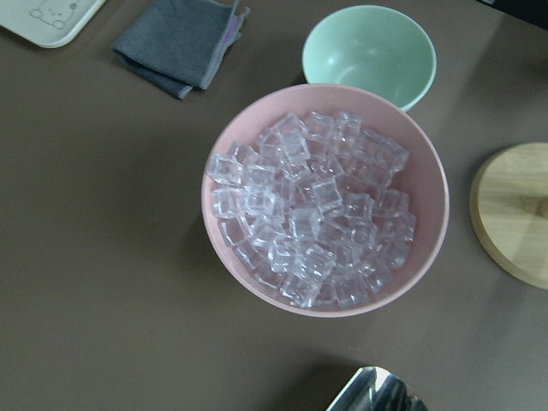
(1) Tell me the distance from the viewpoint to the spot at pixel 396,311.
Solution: Looks like 0.381 m.
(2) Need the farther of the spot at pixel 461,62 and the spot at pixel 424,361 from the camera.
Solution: The spot at pixel 461,62 is more distant.
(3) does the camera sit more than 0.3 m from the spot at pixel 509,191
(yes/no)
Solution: yes
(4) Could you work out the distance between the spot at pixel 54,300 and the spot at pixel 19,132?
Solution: Best guess: 0.213 m.
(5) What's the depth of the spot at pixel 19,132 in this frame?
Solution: Maybe 0.474 m.
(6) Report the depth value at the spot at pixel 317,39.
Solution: Close to 0.453 m.
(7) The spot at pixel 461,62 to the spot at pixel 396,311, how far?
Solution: I'd say 0.300 m.
